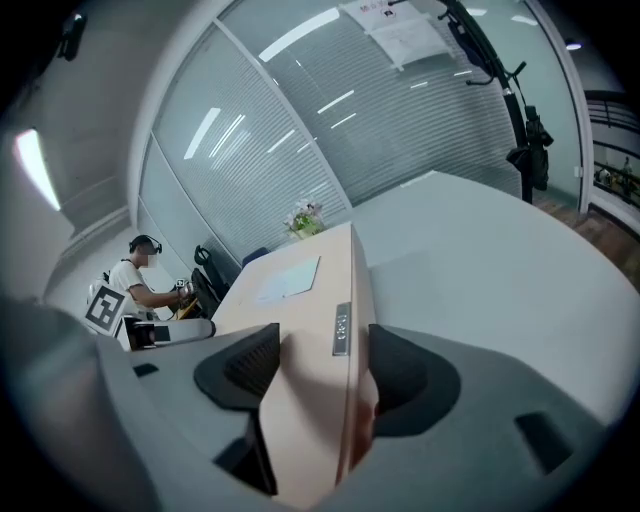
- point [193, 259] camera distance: 151cm
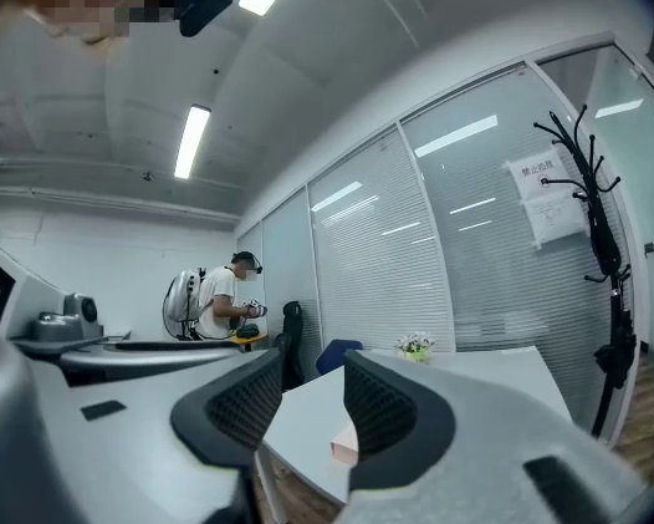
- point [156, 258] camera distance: 262cm
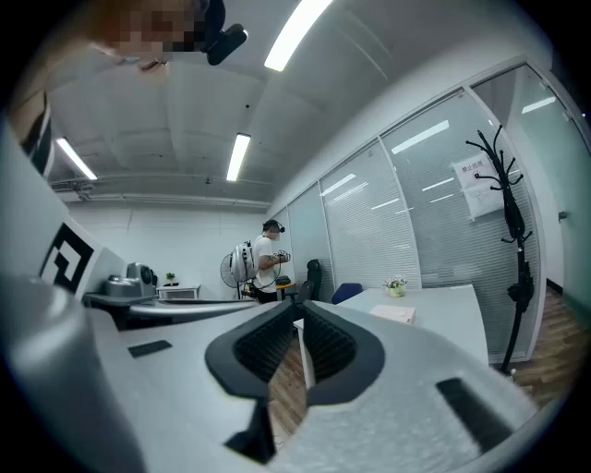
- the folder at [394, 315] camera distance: 57cm
